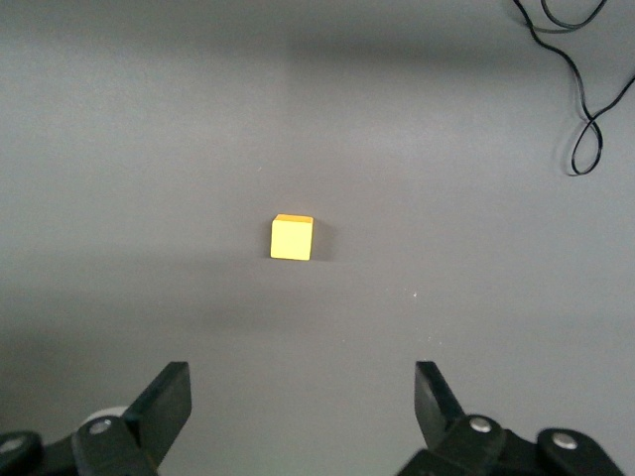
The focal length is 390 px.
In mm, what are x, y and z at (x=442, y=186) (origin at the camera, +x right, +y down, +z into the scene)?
(169, -73, 533)

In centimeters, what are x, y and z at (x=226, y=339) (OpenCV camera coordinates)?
(-14.2, 15.2, 58.2)

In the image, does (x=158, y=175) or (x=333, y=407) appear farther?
(x=333, y=407)

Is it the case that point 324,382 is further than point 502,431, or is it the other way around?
point 324,382

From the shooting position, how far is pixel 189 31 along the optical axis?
49.2 centimetres

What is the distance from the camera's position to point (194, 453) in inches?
24.52

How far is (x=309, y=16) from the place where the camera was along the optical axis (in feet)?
1.604

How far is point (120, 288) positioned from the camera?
22.25 inches

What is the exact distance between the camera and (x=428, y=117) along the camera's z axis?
0.514m

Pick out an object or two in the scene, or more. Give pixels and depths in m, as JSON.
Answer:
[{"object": "block", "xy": [292, 238], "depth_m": 0.497}]

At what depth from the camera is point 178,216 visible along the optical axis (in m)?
0.543

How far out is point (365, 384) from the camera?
596mm

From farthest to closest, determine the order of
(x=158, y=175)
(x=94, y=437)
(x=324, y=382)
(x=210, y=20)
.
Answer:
(x=324, y=382) > (x=158, y=175) > (x=210, y=20) > (x=94, y=437)

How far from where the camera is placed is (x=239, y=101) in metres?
0.510

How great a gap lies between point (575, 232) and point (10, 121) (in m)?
0.802

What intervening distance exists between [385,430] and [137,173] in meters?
0.543

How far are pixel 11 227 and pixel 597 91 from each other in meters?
0.835

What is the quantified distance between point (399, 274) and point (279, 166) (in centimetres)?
23.1
